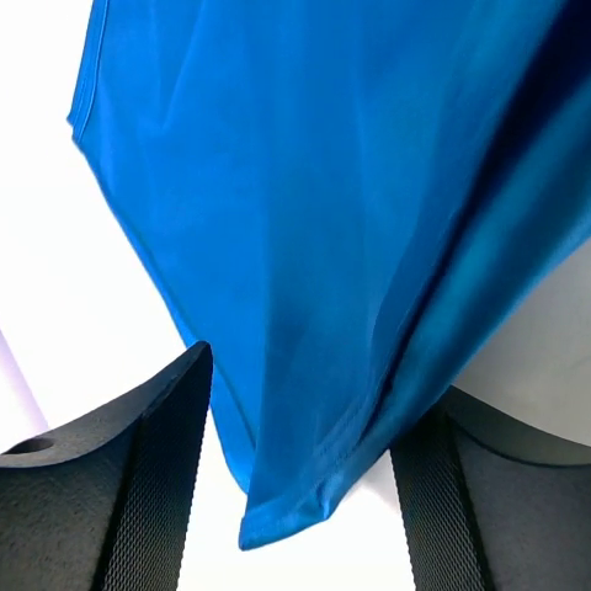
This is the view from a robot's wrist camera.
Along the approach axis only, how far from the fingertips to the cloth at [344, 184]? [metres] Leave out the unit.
0.034
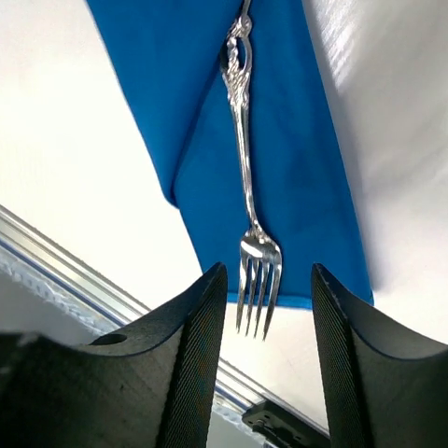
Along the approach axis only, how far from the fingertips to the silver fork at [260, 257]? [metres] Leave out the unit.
0.037
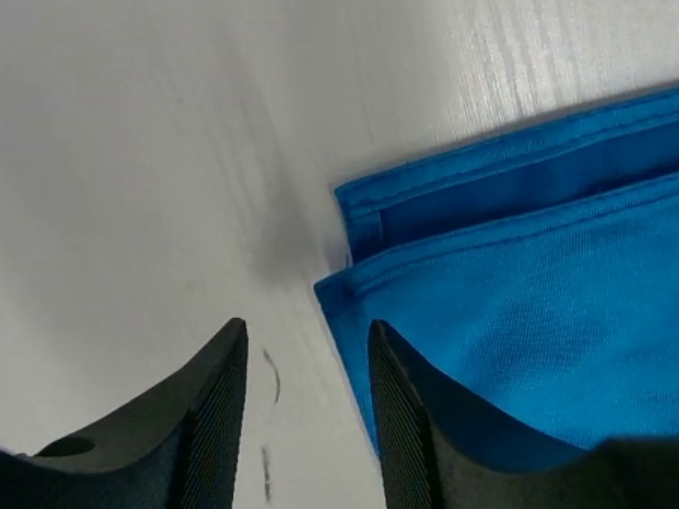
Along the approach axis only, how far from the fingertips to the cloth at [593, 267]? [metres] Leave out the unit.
0.013
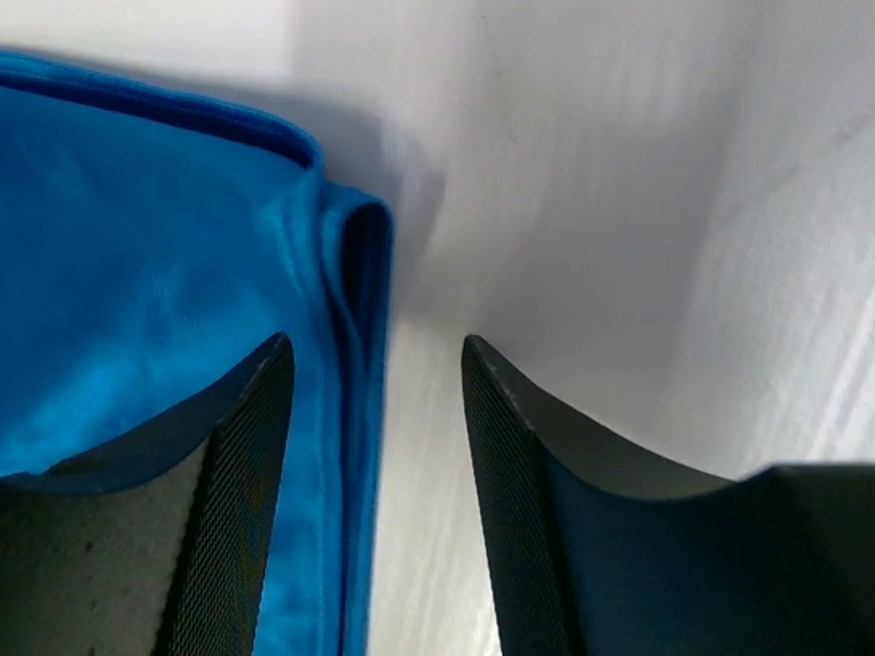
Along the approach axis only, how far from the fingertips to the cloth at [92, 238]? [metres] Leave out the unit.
0.051
